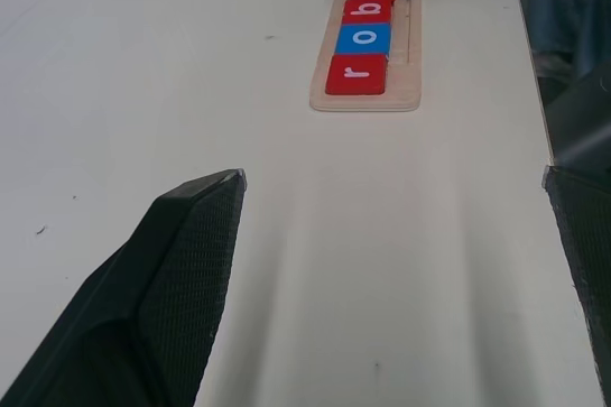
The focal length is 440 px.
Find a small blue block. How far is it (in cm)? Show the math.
Position in the image: (357, 38)
Edge pixels: (338, 38), (390, 38)
Size in the image = 390 − 338 = 52 px
Real size ≈ 3.1 cm
Distance from the camera = focal length × real size ÷ size in the image = 440 × 3.1 ÷ 52 = 26.2 cm
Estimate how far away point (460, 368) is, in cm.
13.9
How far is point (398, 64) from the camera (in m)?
0.242
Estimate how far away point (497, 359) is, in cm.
13.9
